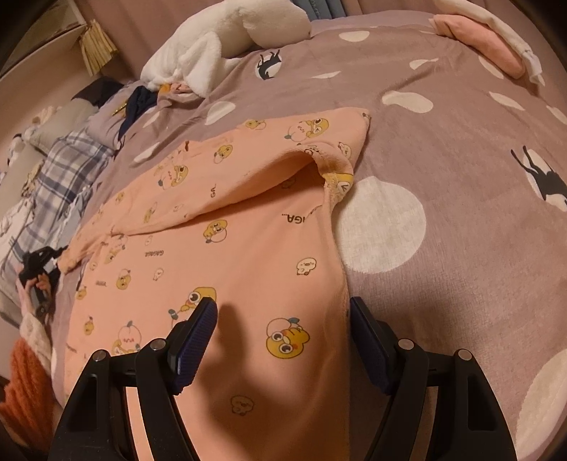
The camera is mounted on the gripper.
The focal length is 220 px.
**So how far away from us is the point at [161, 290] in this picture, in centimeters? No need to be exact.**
About 15 centimeters.

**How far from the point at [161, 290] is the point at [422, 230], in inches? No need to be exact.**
Around 8 inches, point to point.

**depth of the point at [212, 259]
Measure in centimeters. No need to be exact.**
Maybe 15 centimeters.

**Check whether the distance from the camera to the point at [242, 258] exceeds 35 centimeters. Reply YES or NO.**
NO

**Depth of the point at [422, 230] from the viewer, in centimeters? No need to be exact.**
It's roughly 11 centimeters from the lens.

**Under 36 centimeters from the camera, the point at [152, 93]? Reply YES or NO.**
NO

